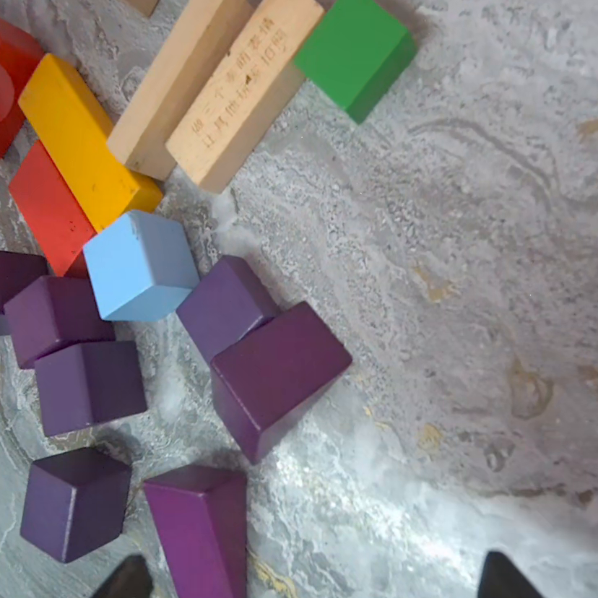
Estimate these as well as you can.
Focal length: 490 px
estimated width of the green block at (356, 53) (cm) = 3.2
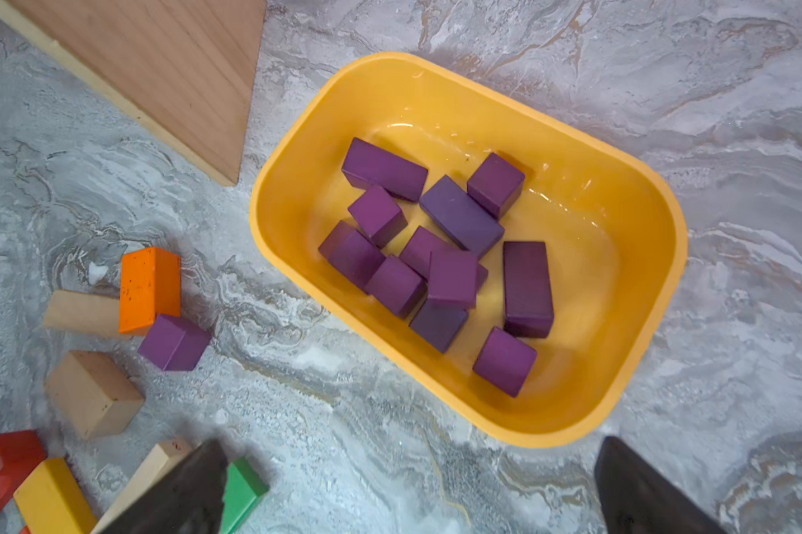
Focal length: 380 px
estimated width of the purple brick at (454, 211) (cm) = 3.1
